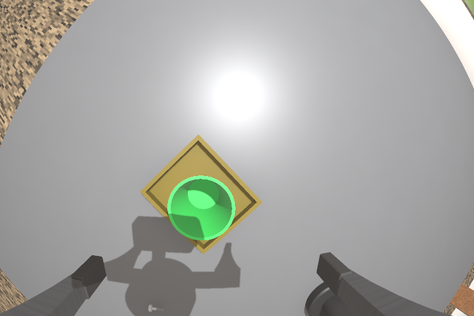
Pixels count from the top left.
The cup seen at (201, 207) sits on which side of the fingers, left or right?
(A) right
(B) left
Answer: (B)
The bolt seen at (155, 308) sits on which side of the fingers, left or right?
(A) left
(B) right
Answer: (A)
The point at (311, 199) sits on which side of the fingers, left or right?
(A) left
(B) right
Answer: (B)
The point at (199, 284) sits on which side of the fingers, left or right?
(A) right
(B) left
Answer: (B)
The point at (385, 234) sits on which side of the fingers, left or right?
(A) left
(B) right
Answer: (B)
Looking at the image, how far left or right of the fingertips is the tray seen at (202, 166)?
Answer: 0.8 cm left
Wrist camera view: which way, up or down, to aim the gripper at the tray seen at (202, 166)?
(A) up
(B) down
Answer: (A)
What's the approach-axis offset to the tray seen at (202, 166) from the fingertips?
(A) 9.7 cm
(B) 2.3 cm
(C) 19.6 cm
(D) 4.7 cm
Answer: (C)
